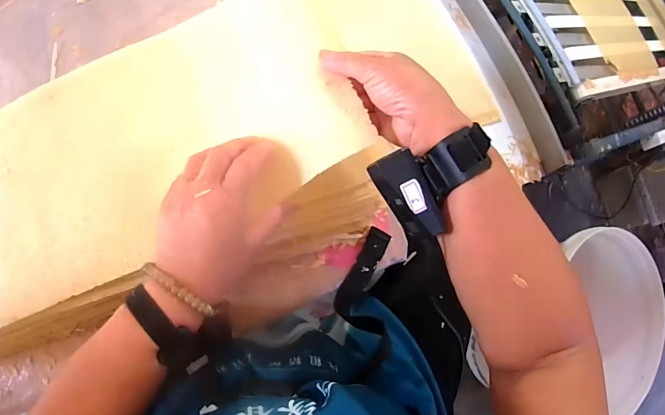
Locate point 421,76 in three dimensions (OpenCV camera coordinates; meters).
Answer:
(0.078, -0.112, 0.329)

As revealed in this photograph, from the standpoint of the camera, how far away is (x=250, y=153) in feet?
1.15

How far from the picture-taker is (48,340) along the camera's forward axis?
409 mm

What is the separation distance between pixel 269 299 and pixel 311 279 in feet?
0.19

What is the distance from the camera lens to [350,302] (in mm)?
528

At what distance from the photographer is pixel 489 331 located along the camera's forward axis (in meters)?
0.30

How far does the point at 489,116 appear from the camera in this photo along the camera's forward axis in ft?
2.49

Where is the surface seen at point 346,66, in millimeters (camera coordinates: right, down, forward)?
(16, -128, 352)

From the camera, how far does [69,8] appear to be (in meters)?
0.51

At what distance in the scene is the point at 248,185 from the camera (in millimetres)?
333

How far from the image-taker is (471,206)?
29.5 cm

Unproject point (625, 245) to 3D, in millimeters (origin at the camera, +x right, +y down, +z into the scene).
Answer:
(671, 60, 738)

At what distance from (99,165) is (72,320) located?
196mm

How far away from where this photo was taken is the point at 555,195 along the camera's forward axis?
1.18m
